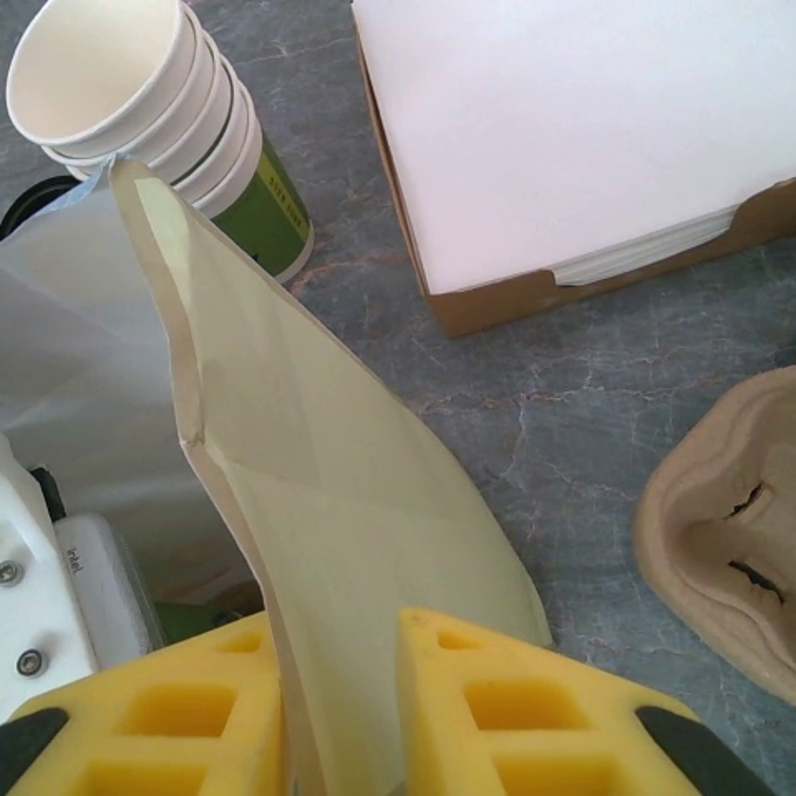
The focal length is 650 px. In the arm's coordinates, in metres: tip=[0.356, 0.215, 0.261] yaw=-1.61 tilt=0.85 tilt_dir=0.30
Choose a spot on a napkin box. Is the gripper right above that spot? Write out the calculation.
Napkin box: at (606, 116)
Where the gripper would land: (349, 636)
Gap right in the picture ≈ 0.063 m
Gap up in the picture ≈ 0.232 m
Picture right, in the arm's axes = (cos(yaw), sin(yaw)) = (cos(-1.61), sin(-1.61)) = (-0.039, -0.999)
Picture up, in the arm's axes = (-sin(yaw), cos(yaw)) = (0.999, -0.039)
Move = gap right × picture right + gap up × picture up = 0.063 × (-0.039, -0.999) + 0.232 × (0.999, -0.039) = (0.229, -0.072) m
Goal = tip + move = (0.356, 0.215) + (0.229, -0.072) = (0.585, 0.143) m
Length of the move = √(0.229² + (-0.072)²) = 0.240 m
Lined up (within 0.02 m)? 0.240 ≥ 0.02, so no
